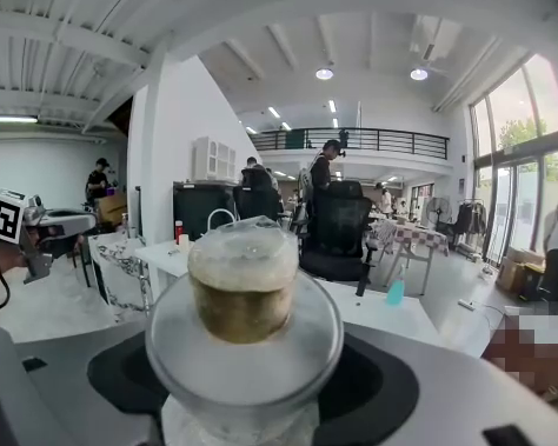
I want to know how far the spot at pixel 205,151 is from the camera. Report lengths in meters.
About 2.741 meters

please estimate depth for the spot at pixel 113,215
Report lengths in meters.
About 1.902 meters

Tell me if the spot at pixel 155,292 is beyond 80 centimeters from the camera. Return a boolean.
True

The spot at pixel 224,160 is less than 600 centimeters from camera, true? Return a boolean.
True

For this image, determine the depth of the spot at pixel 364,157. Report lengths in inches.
About 236.5 inches

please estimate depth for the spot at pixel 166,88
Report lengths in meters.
About 1.252 meters

